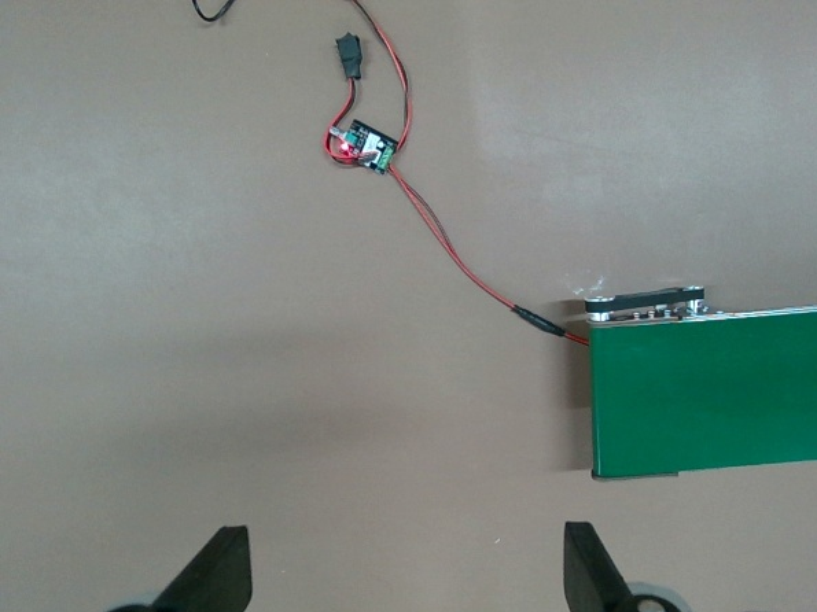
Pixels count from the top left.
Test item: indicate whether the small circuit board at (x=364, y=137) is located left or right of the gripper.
Left.
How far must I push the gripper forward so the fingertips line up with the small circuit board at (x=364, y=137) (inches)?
14.6 inches.
